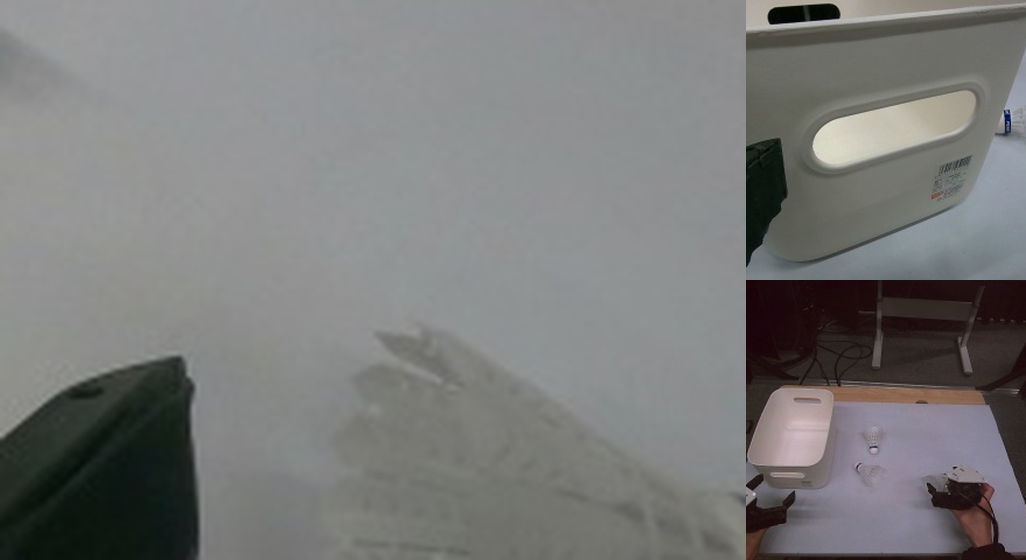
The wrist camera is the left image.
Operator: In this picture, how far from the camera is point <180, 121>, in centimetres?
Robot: About 21.8 centimetres.
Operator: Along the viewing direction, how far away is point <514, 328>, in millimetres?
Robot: About 183 millimetres.
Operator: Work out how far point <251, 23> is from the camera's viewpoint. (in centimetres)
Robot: About 24.2 centimetres.
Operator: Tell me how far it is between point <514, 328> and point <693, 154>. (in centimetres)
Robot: About 7.2 centimetres.
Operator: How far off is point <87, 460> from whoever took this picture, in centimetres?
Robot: About 7.8 centimetres.
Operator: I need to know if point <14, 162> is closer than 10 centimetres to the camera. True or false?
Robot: False.
